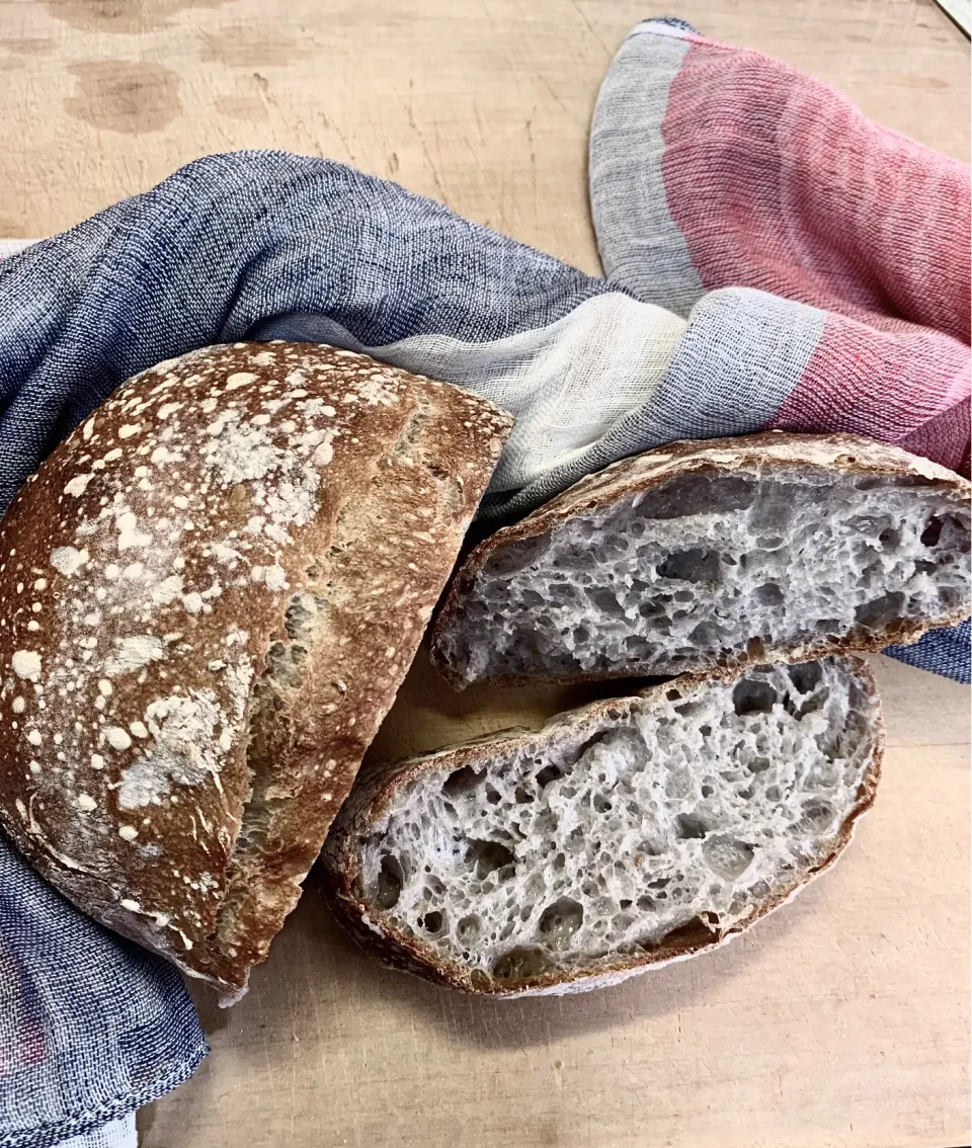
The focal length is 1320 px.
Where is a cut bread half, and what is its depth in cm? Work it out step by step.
Location: (608, 828)
Endpoints: (336, 910), (878, 745)
Apparent size = sqrt((878 - 336)**2 + (910 - 745)**2) = 567 px
Real size ~ 18.5 cm
Depth = focal length * real size / apparent size = 1320 * 18.5 / 567 = 43.1 cm
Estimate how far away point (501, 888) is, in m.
0.425
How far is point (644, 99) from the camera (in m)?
0.494
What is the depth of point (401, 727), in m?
0.466
